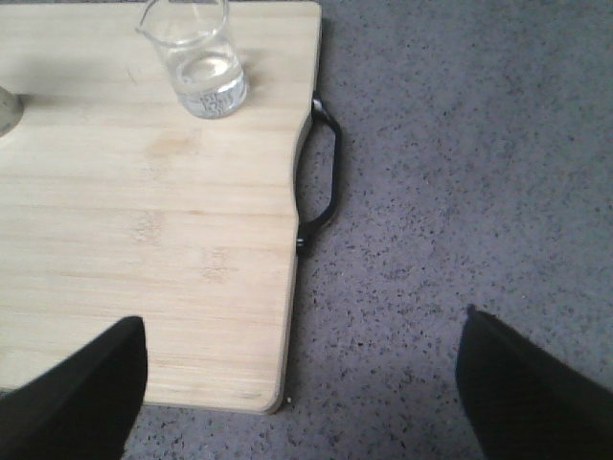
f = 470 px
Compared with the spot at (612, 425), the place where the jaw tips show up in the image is higher.
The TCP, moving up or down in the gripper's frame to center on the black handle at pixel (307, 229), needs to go 2.7 centimeters down.
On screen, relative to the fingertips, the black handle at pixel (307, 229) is higher.
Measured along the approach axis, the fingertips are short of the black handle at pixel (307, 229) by 14.7 centimeters.
